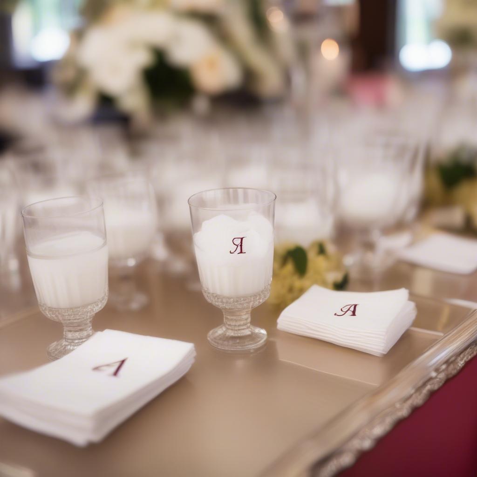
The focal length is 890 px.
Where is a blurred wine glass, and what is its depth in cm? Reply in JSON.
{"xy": [371, 199], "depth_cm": 101.7}
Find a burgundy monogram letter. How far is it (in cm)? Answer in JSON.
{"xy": [111, 364], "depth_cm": 72.0}
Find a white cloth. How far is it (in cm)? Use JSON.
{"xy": [350, 318], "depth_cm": 79.7}
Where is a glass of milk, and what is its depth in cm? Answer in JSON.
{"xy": [234, 259], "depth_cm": 76.3}
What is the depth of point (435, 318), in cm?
84.8
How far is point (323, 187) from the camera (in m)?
0.963
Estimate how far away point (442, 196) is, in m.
1.270
